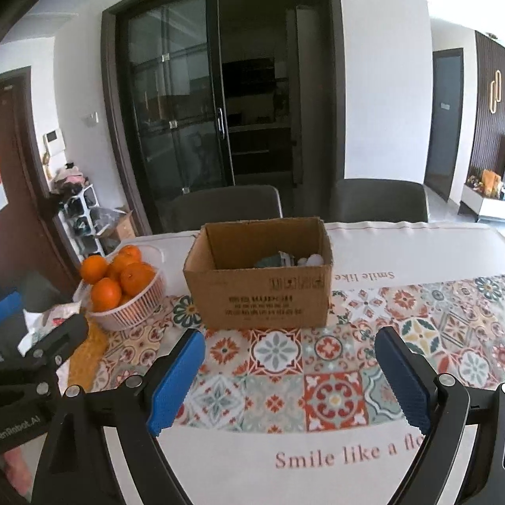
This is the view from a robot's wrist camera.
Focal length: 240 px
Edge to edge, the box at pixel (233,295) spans 22.4 centimetres.
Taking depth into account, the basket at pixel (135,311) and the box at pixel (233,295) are 24.3 centimetres apart.
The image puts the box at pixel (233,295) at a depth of 38.0 centimetres.
